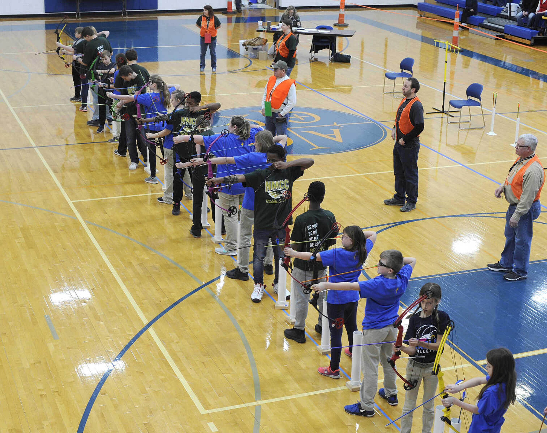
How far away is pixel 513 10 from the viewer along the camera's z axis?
81.0 feet

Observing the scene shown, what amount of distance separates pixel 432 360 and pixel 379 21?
23.2 meters

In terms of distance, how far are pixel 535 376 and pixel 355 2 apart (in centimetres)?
2590

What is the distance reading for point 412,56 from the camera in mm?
20391

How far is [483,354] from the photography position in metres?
6.85

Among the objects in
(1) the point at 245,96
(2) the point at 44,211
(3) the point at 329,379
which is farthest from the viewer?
(1) the point at 245,96

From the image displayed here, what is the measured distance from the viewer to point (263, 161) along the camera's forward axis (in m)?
7.59

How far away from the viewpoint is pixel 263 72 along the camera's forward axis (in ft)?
60.8

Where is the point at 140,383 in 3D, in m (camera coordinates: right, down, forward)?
(-1.26, 1.59, 6.23)

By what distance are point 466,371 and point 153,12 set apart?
77.8ft

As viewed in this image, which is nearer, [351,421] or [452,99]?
[351,421]

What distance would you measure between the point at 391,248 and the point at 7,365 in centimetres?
497

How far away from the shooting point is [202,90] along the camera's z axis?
1617cm

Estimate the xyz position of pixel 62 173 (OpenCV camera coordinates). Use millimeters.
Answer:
(-3610, -739, 11227)

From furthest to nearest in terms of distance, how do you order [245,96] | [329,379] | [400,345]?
1. [245,96]
2. [329,379]
3. [400,345]

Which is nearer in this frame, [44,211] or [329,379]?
[329,379]

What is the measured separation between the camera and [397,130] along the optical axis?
33.1 feet

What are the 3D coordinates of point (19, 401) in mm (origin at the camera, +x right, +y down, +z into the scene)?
(-2282, 1664, 5887)

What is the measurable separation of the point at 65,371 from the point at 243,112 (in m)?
9.09

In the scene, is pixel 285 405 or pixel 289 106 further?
pixel 289 106

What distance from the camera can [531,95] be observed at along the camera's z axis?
16641 millimetres

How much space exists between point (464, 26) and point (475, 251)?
18.5 meters

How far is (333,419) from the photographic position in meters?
5.83
